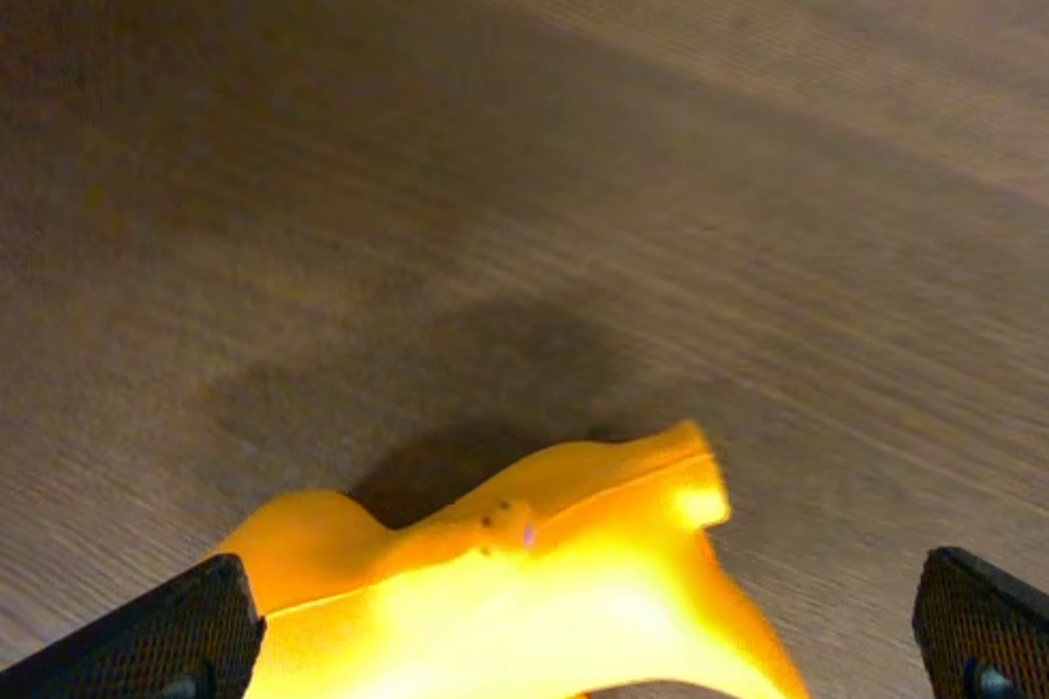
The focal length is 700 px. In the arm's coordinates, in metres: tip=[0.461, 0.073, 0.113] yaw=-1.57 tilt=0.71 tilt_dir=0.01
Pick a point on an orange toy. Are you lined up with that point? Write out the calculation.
Orange toy: pixel (552, 595)
Spot straight below the gripper: (589, 564)
Error right in the picture ≈ -0.008 m
Error up in the picture ≈ -0.007 m
Picture right, in the arm's axes = (cos(yaw), sin(yaw)) = (cos(-1.57), sin(-1.57)) = (0.001, -1.000)
Picture up, in the arm's axes = (-sin(yaw), cos(yaw)) = (1.000, 0.001)
Move = error right × picture right + error up × picture up = -0.008 × (0.001, -1.000) + (-0.007) × (1.000, 0.001) = (-0.007, 0.008) m
Goal = tip + move = (0.461, 0.073) + (-0.007, 0.008) = (0.454, 0.081) m
Distance to move = √((-0.007)² + 0.008²) = 0.011 m
Lined up (within 0.02 m)? 0.011 < 0.02, so yes
